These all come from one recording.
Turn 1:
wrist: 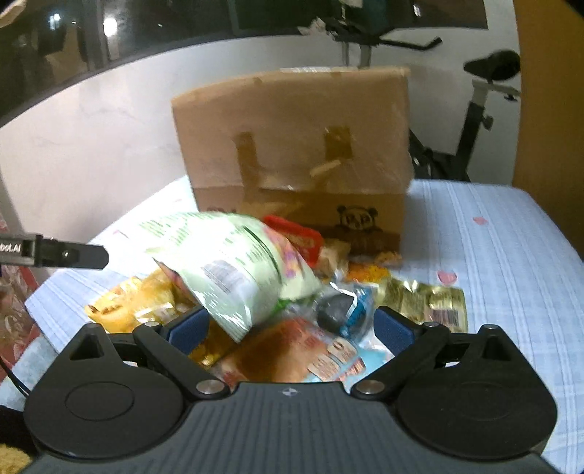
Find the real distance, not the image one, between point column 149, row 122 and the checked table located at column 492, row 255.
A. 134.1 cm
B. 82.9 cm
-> A. 134.1 cm
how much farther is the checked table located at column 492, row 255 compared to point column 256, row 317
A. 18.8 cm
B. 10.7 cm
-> B. 10.7 cm
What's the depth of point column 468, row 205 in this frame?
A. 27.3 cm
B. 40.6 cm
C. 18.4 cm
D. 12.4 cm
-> B. 40.6 cm
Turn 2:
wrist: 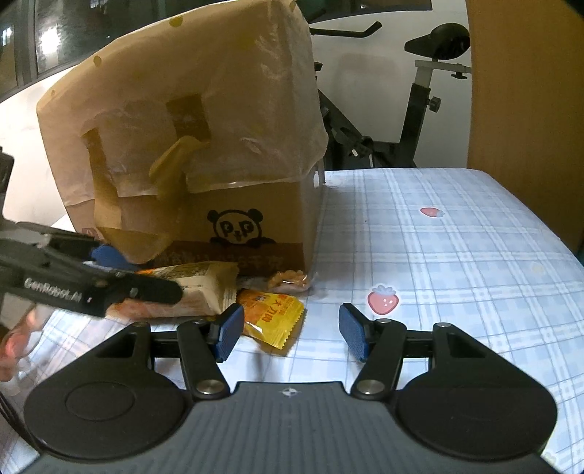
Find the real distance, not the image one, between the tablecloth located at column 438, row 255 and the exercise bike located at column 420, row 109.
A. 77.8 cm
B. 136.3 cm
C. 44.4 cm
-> A. 77.8 cm
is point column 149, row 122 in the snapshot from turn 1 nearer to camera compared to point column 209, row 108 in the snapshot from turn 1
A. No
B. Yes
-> A. No
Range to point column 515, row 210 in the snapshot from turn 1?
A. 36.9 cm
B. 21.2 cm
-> A. 36.9 cm
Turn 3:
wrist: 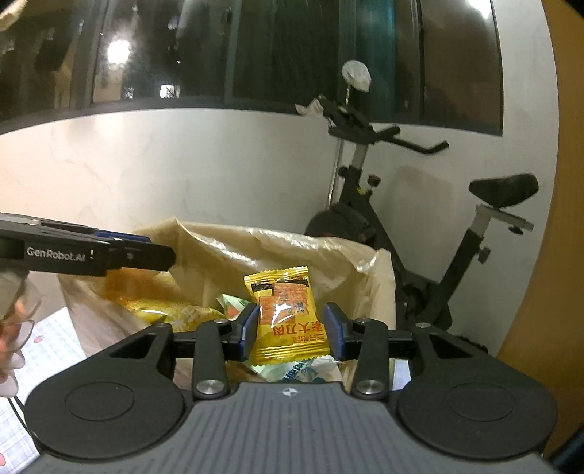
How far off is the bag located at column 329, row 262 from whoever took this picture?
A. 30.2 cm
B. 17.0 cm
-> A. 30.2 cm
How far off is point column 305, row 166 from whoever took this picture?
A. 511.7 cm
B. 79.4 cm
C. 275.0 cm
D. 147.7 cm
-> D. 147.7 cm
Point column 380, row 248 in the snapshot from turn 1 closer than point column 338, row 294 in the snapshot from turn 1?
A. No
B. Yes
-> A. No
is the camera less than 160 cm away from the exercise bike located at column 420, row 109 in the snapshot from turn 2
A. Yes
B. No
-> A. Yes
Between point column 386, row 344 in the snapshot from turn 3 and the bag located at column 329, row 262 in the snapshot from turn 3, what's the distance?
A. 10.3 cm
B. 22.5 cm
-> B. 22.5 cm
